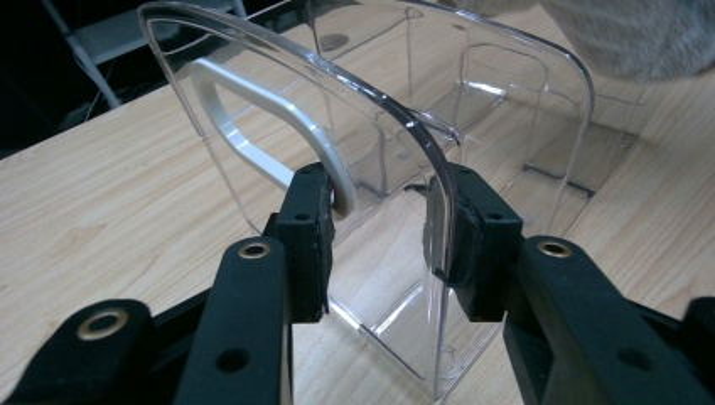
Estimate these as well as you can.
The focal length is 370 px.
farther target (the point at x=553, y=282, the white handle at x=253, y=127): The white handle at x=253, y=127.
depth at the point at x=520, y=159: 25.8 cm.
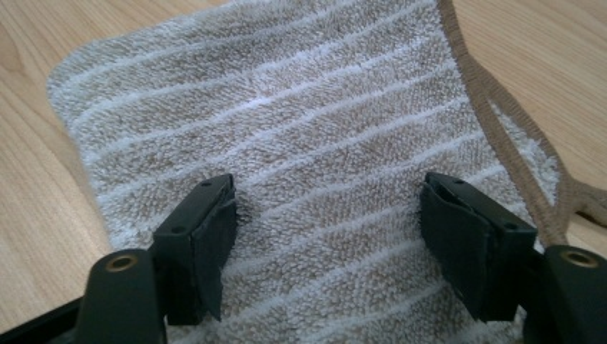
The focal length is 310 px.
farther target (the point at x=496, y=69, the towel at x=287, y=108): The point at x=496, y=69.
depth at the point at x=95, y=88: 12.0 cm.
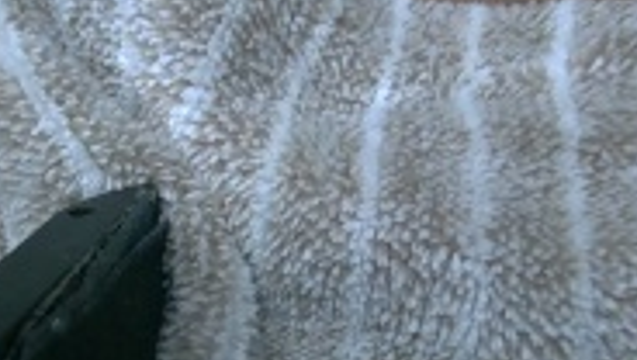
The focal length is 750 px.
farther target (the fluffy beige cloth at x=451, y=289, the point at x=486, y=84): The point at x=486, y=84.
depth at the point at x=576, y=154: 10.1 cm.
